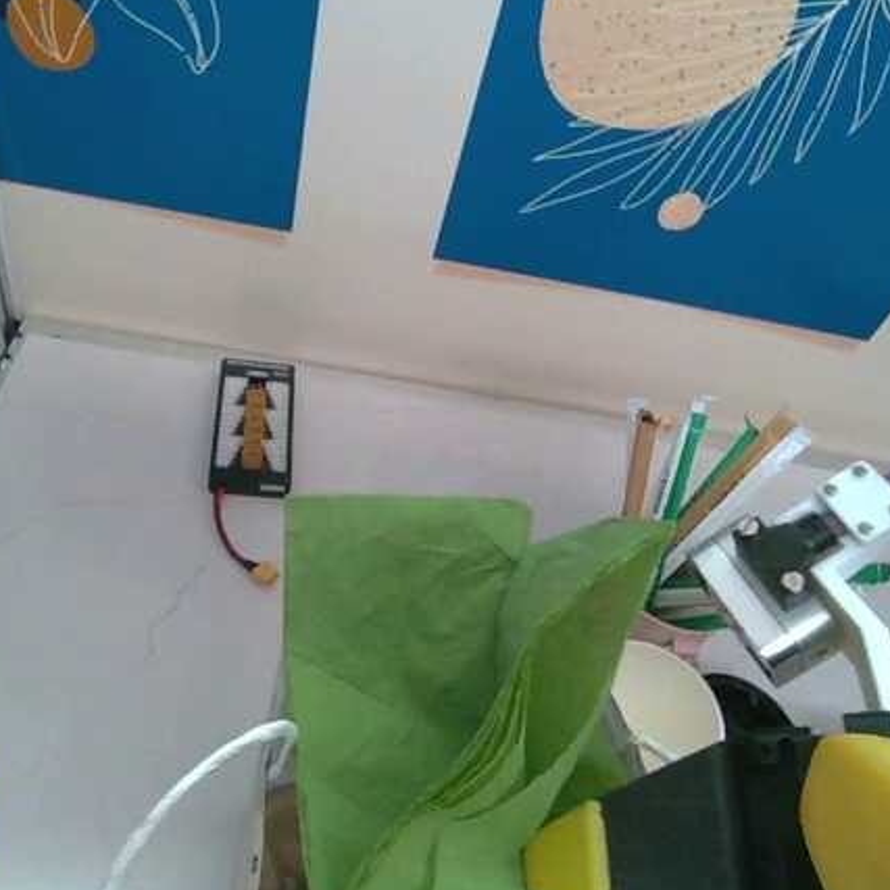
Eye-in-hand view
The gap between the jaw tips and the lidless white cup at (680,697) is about forty-three centimetres.
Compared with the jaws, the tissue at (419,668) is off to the right.
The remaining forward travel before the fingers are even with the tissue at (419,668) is thirteen centimetres.
